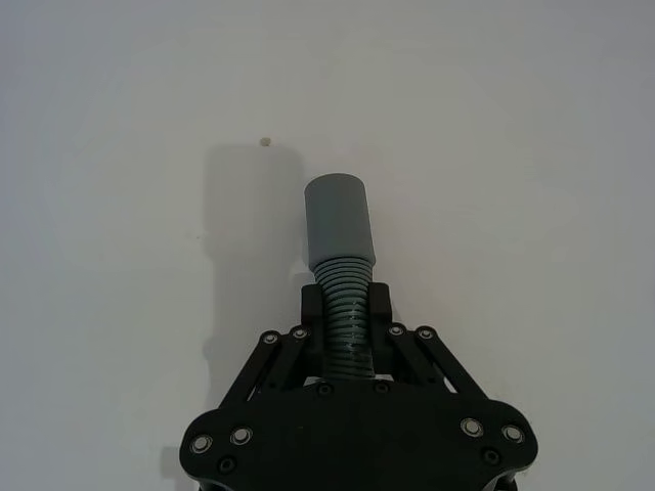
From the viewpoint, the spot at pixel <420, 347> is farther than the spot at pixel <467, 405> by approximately 3.7 centimetres.
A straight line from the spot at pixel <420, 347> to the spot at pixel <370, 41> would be 18.0 centimetres long.
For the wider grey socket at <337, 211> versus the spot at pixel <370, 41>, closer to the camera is the wider grey socket at <337, 211>.
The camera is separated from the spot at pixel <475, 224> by 19.7 centimetres.
